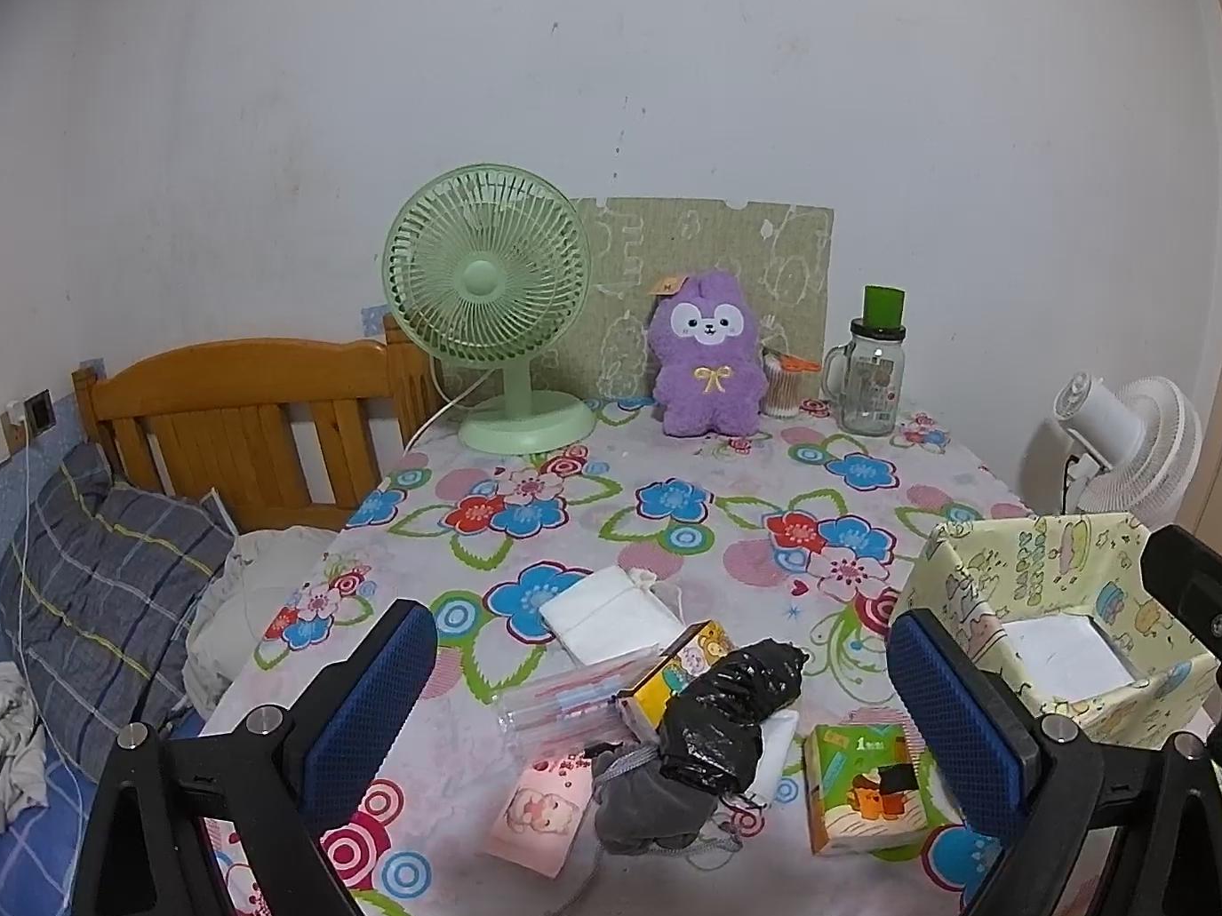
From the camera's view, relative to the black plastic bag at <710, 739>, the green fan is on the left.
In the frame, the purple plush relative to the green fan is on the right.
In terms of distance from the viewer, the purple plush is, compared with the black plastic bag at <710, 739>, farther.
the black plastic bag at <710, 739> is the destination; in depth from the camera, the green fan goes closer
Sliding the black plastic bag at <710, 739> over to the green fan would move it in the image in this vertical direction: up.
